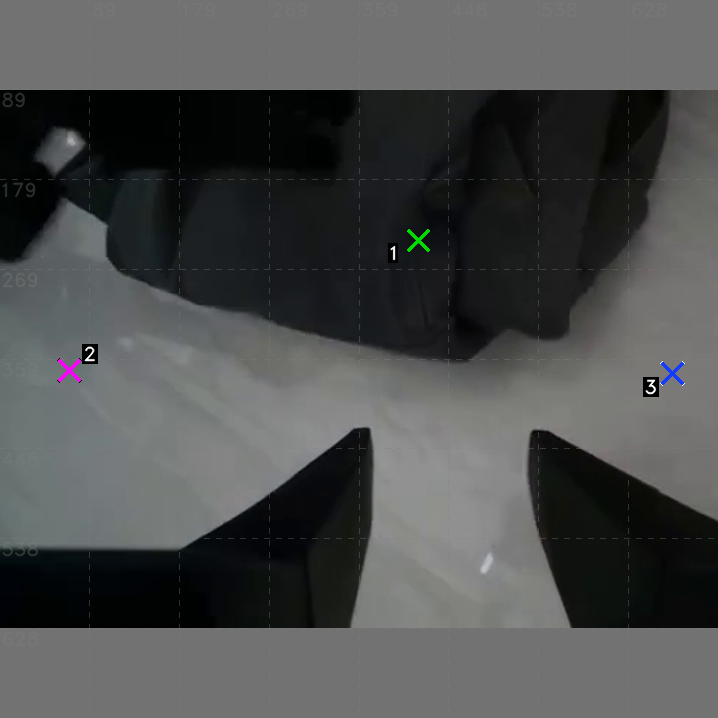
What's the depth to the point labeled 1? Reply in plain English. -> The point labeled 1 sits about 17.8 centimetres away.
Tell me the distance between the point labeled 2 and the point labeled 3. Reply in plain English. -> That's roughly 37.6 centimetres.
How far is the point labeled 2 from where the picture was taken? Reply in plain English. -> About 36.4 centimetres from the camera.
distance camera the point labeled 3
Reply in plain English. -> The depth is 17.8 centimetres.
